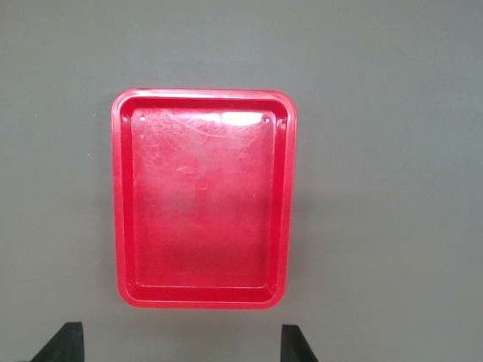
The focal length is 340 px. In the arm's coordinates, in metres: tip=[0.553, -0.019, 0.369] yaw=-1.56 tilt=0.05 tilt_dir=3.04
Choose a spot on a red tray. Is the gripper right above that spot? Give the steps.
Red tray: pixel (204, 198)
Where the gripper would land: (199, 208)
Gap right in the picture ≈ 0.007 m
Gap up in the picture ≈ 0.016 m
Picture right, in the arm's axes = (cos(yaw), sin(yaw)) = (cos(-1.56), sin(-1.56)) = (0.011, -1.000)
Picture up, in the arm's axes = (-sin(yaw), cos(yaw)) = (1.000, 0.011)
Move = gap right × picture right + gap up × picture up = 0.007 × (0.011, -1.000) + 0.016 × (1.000, 0.011) = (0.016, -0.007) m
Target = tip + move = (0.553, -0.019) + (0.016, -0.007) = (0.569, -0.026) m
Length of the move = √(0.016² + (-0.007)²) = 0.017 m
Lined up (within 0.02 m)? 0.017 < 0.02, so yes
